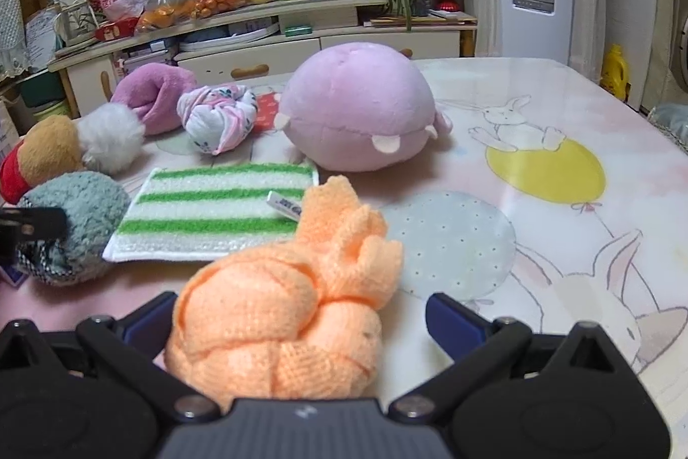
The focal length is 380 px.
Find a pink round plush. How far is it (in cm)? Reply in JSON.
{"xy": [357, 106], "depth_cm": 21.3}
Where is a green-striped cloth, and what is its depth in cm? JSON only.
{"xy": [206, 212], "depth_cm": 21.4}
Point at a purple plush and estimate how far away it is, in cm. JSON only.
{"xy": [150, 90], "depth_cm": 33.3}
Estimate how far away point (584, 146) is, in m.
0.258
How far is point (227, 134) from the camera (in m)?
0.273
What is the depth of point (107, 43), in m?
1.149
